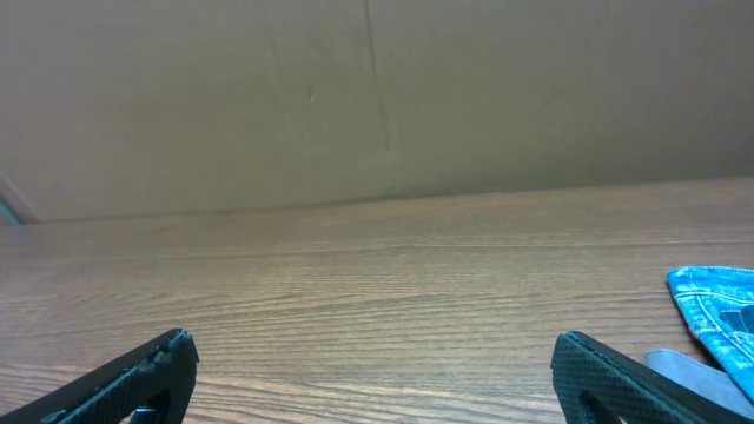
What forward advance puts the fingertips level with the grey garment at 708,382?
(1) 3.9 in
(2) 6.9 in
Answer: (1)
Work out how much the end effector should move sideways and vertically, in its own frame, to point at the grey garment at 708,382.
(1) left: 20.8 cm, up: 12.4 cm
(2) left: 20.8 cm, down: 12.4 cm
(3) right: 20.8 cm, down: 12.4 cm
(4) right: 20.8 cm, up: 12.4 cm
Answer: (3)
